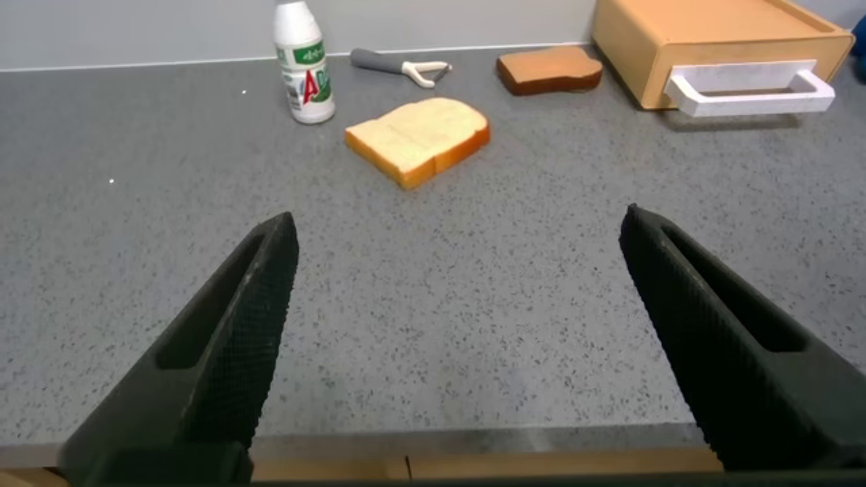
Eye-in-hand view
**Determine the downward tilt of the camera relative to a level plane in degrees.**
46°.

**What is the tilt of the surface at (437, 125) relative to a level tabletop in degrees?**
0°.

